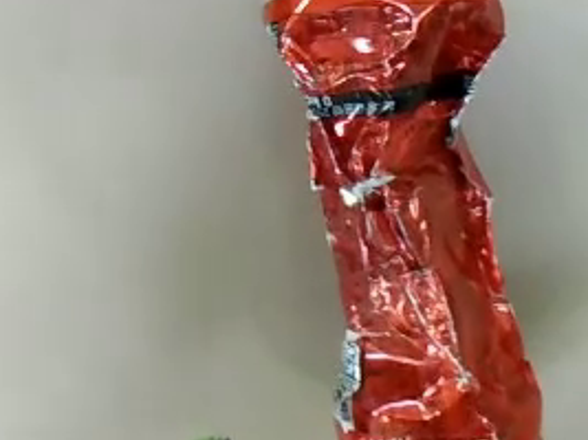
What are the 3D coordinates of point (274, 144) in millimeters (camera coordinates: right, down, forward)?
(-5, -20, 208)

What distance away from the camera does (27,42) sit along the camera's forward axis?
0.208 meters

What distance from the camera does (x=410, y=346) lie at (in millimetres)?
171

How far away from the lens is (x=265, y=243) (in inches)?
8.44

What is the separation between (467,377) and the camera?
0.170 metres

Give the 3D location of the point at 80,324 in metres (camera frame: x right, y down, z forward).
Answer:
(-0.063, 0.030, 0.227)

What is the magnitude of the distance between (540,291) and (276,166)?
0.079 meters

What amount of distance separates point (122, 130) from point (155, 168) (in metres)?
0.013

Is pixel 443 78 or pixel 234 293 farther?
pixel 234 293

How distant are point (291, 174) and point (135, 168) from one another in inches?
1.67

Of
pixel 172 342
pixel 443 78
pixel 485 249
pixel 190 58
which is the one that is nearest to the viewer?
pixel 443 78

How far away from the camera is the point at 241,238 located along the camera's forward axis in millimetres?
215

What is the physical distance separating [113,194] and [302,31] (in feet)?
0.287

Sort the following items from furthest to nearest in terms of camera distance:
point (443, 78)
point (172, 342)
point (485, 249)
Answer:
point (172, 342) > point (485, 249) > point (443, 78)

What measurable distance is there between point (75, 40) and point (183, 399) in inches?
4.14

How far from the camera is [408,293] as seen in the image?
0.553 ft

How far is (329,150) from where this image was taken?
0.161 m

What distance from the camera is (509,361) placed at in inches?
7.04

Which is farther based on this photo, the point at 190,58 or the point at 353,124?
the point at 190,58

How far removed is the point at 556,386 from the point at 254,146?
10.8cm

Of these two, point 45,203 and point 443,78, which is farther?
point 45,203

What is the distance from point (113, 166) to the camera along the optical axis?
21.4 centimetres

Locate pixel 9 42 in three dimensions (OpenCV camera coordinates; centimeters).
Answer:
(-7.9, -4.8, 20.9)
